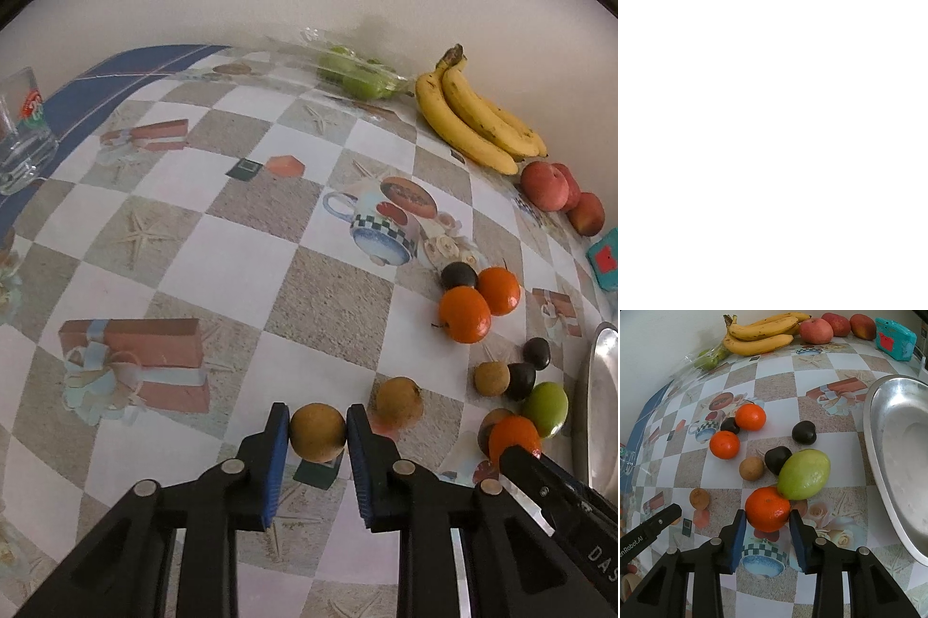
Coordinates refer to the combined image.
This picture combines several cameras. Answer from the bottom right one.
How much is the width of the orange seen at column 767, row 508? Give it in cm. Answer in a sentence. My estimate is 3.7 cm.
